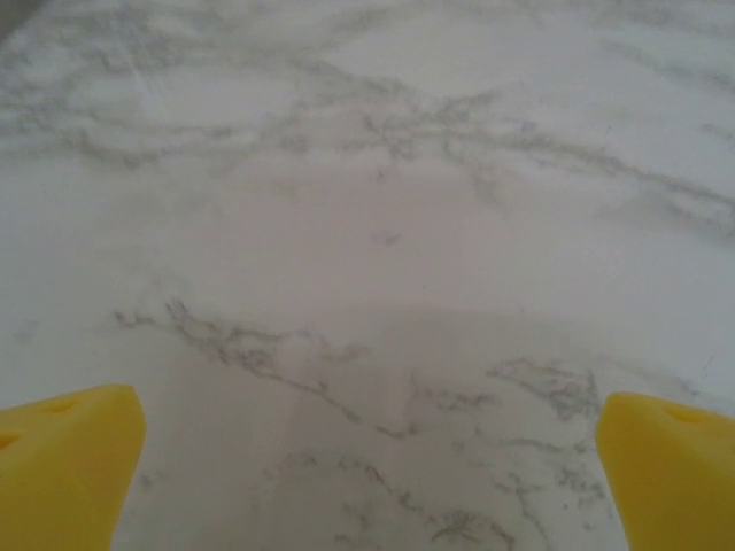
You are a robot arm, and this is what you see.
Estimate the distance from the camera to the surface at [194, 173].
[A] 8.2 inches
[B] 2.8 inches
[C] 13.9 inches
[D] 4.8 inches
[A]
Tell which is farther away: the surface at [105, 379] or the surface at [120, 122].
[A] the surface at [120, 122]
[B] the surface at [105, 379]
[A]
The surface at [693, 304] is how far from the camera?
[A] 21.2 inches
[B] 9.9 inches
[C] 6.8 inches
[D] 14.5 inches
[C]
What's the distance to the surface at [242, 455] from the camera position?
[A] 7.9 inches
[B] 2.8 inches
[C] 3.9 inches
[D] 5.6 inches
[D]
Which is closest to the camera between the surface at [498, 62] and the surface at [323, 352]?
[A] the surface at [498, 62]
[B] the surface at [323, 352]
[B]
